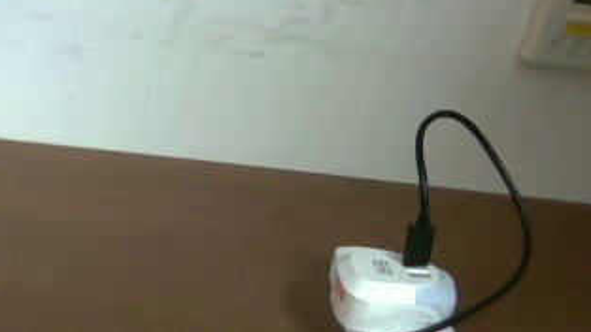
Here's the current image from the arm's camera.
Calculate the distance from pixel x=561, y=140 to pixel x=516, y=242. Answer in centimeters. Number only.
15.0
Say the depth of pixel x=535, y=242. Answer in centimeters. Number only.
60.5
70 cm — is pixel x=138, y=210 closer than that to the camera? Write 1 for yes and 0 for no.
1
